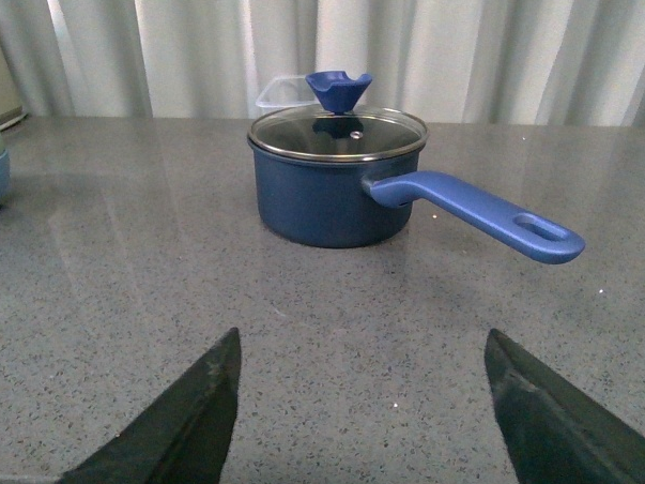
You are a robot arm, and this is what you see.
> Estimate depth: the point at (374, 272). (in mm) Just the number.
358
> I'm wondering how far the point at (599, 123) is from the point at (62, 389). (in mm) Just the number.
903
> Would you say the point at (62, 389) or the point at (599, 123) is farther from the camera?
point at (599, 123)
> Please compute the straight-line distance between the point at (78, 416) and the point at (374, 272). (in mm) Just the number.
230
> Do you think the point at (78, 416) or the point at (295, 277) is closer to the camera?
point at (78, 416)
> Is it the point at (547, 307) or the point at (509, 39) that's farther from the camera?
point at (509, 39)
